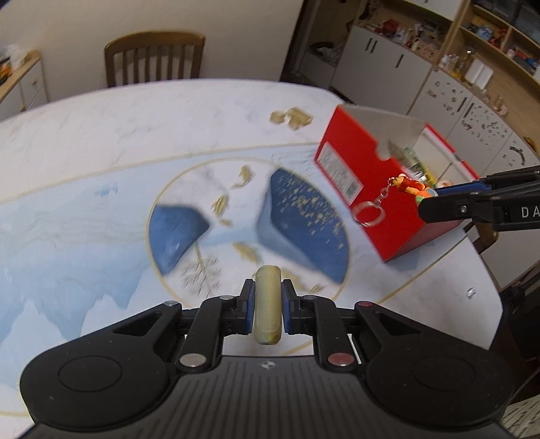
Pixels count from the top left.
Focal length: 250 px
Prompt: What's the distance from my viewpoint to pixel (68,218)?
A: 41.2 centimetres
B: 23.9 centimetres
Response: B

Prompt: Pixel (124,211) further away than pixel (414,341)?
A: Yes
B: No
Response: A

Prompt: Pixel (350,62) is how far from pixel (136,220)?
A: 269.5 centimetres
B: 125.6 centimetres
C: 58.6 centimetres
Response: A

